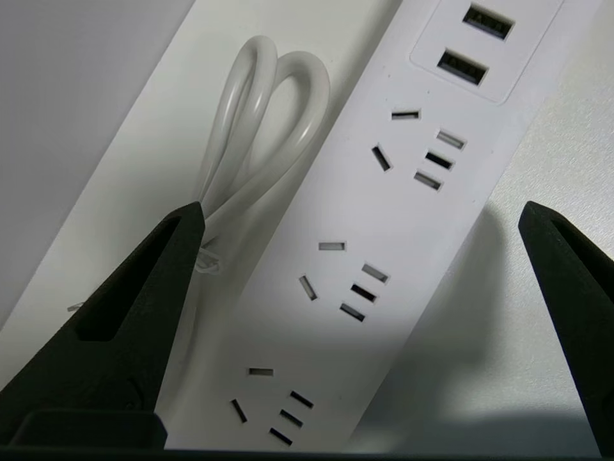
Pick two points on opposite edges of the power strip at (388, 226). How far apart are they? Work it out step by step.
Actual size ≈ 4.7 cm
Edges: (305, 179), (450, 262)
Size in pixels = √((450 - 305)² + (262 - 179)²) = 167 px
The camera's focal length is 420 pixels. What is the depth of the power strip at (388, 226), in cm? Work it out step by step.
Depth = focal length × actual size / size in pixels = 420 × 4.7 / 167 = 11.8 cm
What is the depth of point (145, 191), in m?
0.175
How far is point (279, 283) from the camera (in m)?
0.123
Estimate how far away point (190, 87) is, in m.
0.174
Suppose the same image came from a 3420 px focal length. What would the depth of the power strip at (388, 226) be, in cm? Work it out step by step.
Depth = focal length × actual size / size in pixels = 3420 × 4.7 / 167 = 96.3 cm
